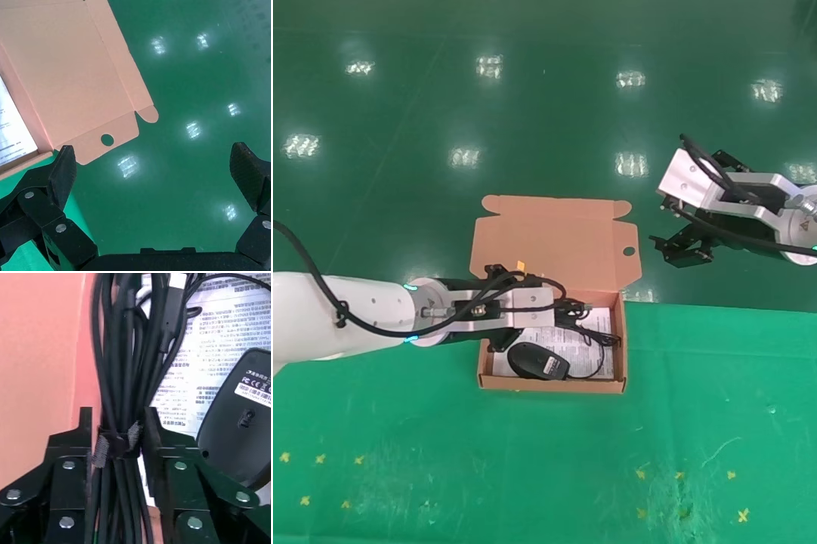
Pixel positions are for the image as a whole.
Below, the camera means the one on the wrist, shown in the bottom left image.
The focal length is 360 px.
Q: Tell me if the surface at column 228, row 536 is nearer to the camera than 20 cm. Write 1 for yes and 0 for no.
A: 1
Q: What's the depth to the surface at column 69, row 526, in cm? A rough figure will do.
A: 9 cm
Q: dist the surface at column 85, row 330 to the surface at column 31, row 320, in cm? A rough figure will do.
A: 6 cm
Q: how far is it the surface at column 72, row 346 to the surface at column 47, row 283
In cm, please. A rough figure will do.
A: 7 cm
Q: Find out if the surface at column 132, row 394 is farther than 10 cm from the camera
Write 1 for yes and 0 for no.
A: 1
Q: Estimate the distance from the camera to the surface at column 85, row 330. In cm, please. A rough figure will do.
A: 33 cm
